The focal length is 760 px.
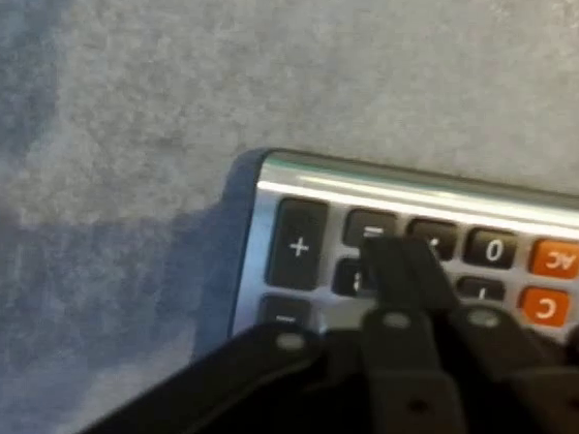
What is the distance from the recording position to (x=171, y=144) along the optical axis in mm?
210

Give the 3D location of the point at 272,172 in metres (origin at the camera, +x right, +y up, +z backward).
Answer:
(-0.005, 0.012, -0.203)

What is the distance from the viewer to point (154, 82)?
0.204 m

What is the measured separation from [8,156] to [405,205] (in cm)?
11.0

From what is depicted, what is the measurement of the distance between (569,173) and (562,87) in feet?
0.082

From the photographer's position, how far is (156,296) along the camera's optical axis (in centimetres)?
22.2

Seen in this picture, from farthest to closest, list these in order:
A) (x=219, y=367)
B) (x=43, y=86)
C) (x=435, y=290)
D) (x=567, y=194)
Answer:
1. (x=567, y=194)
2. (x=43, y=86)
3. (x=435, y=290)
4. (x=219, y=367)

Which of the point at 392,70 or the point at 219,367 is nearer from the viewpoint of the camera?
the point at 219,367

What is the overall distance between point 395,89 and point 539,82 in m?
0.040

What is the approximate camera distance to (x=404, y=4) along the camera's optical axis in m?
0.204

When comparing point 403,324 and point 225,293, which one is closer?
point 403,324

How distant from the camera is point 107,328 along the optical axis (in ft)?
0.733

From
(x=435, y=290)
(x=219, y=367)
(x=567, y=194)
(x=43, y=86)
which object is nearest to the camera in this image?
(x=219, y=367)

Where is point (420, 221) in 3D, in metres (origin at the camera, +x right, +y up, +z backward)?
(0.036, -0.001, -0.209)

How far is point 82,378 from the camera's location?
227 millimetres

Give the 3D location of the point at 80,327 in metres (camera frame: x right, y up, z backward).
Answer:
(-0.062, -0.033, -0.223)

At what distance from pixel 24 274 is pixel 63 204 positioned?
0.080 ft

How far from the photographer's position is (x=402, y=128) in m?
0.214

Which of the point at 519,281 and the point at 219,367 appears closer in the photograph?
the point at 219,367

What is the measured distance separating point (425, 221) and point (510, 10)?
0.202 feet

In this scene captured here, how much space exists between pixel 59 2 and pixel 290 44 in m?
0.062

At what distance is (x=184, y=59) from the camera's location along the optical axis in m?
0.203

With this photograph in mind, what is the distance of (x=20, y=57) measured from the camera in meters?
0.199
